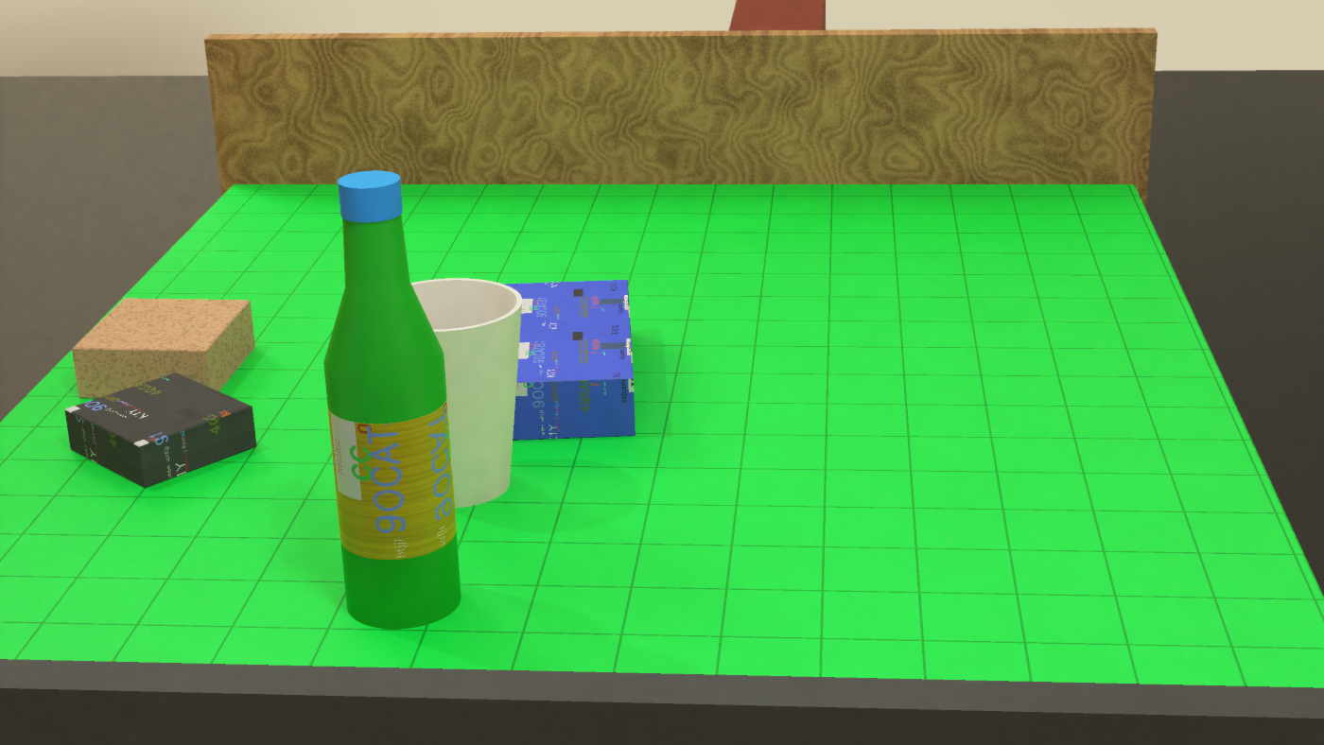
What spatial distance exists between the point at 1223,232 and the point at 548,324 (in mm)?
3229

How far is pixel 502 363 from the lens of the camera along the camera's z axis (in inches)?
44.63

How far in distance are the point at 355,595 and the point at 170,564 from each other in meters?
0.133

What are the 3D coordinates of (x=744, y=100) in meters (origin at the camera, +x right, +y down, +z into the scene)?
(0.071, -0.233, 1.719)

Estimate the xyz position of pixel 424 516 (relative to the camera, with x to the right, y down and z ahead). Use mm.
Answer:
(-120, 73, 1010)

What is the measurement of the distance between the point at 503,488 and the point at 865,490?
21.2 centimetres

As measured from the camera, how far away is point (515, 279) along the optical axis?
1.530m

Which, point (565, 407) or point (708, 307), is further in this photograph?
point (708, 307)

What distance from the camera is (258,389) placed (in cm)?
133.5

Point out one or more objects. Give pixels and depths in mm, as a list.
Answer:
- box [574, 361]: 1260 mm

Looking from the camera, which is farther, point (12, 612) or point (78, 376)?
point (78, 376)

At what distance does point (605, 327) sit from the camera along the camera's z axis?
51.77 inches

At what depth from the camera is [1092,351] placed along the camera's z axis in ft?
4.467

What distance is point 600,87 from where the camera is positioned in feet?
5.660

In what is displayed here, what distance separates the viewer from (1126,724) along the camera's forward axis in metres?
0.677

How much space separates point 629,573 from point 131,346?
0.425 meters

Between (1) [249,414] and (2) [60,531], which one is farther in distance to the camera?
(1) [249,414]

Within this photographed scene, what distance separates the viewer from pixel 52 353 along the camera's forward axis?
3.786 meters
